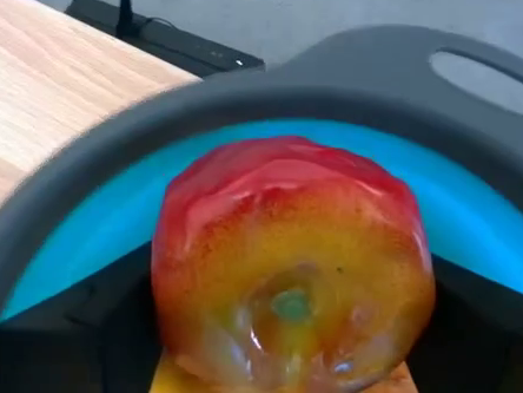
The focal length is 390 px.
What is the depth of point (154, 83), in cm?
20.5
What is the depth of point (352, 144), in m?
0.119
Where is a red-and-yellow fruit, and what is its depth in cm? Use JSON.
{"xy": [293, 262], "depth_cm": 7.0}
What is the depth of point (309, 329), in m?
0.073
